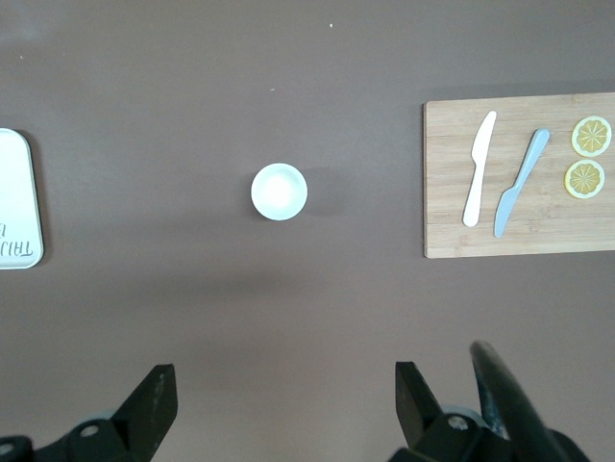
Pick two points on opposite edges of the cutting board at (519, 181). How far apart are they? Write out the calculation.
True size ≈ 23.6 cm
Opposite edges: (516, 97), (523, 253)
Apparent size = √((523 - 516)² + (253 - 97)²) = 156 px
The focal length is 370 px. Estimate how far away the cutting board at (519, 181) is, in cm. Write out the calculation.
Distance = focal length · true size / apparent size = 370 · 23.6 / 156 = 56.0 cm
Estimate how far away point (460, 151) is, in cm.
55.7
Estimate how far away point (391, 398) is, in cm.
62.3
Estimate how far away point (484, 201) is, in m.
0.567
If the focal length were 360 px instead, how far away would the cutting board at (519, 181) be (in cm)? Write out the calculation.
Distance = focal length · true size / apparent size = 360 · 23.6 / 156 = 54.5 cm
